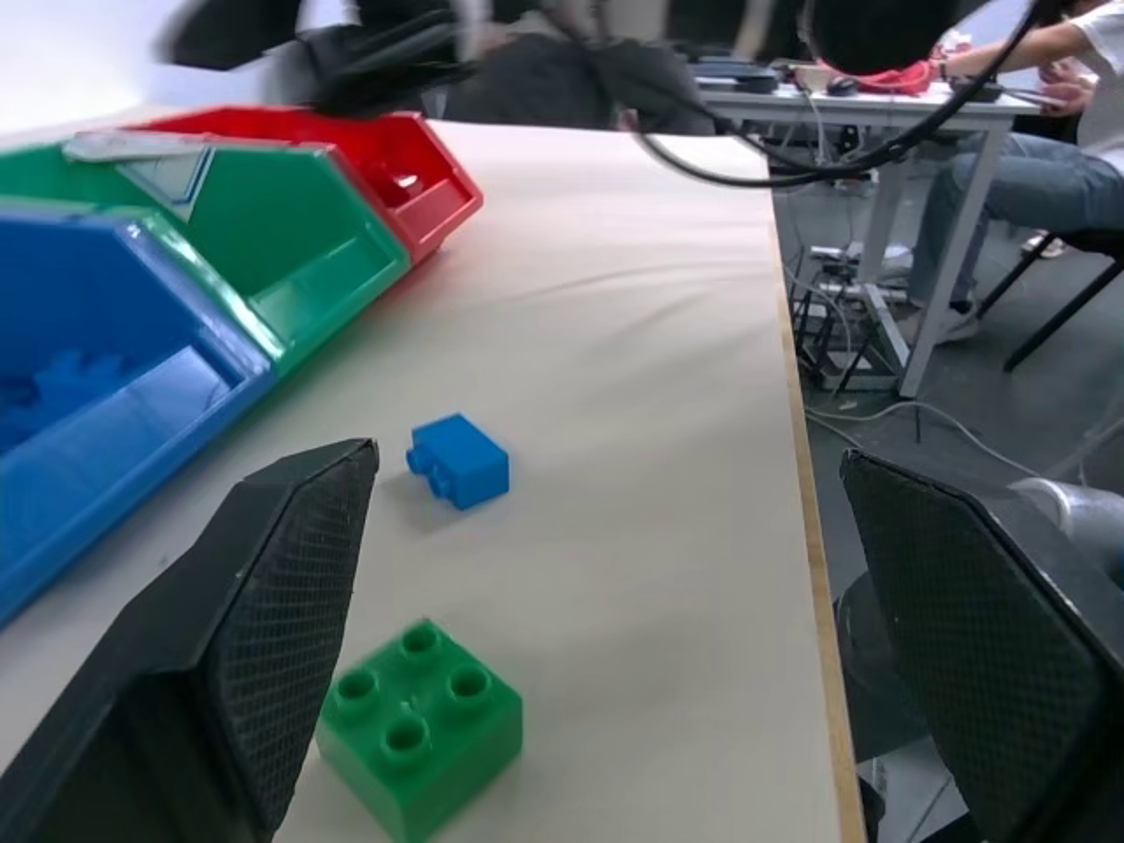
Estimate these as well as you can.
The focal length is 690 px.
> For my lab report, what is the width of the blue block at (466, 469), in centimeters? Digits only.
3.4
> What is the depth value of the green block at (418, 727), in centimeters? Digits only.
13.2
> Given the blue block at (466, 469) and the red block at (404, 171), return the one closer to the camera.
blue block
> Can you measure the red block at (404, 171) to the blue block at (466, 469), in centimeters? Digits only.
28.4
